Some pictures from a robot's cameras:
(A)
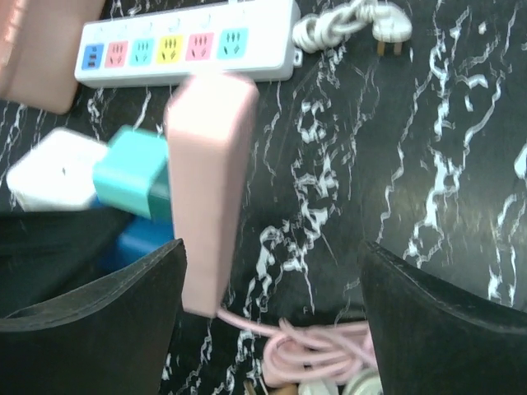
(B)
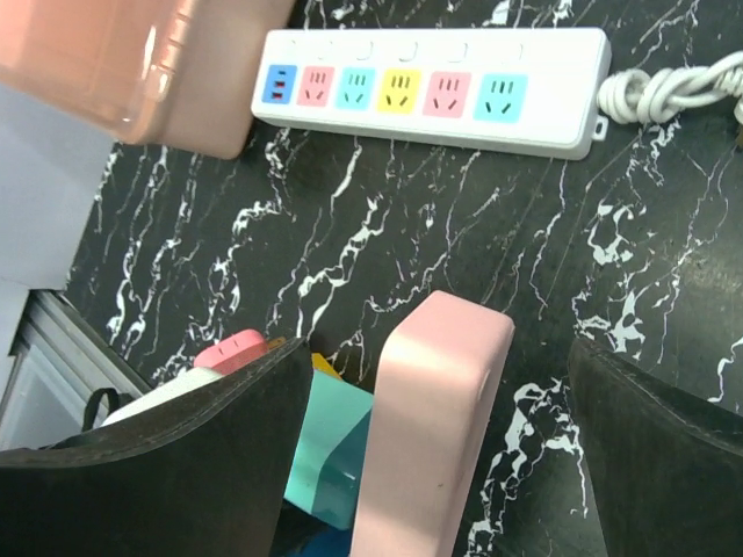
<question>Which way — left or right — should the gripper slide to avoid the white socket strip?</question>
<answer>left</answer>
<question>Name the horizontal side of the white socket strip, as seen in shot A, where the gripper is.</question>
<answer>right</answer>
